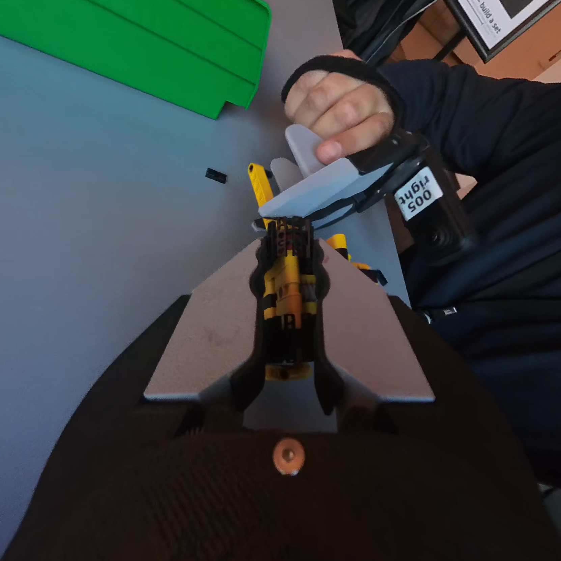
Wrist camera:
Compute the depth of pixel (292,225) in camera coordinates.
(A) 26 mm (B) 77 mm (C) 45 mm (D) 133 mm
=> D
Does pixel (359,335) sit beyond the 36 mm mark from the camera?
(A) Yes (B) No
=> A
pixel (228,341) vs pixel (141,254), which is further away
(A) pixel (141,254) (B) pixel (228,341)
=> A
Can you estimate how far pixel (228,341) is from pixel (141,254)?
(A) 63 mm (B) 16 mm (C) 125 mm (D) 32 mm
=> C
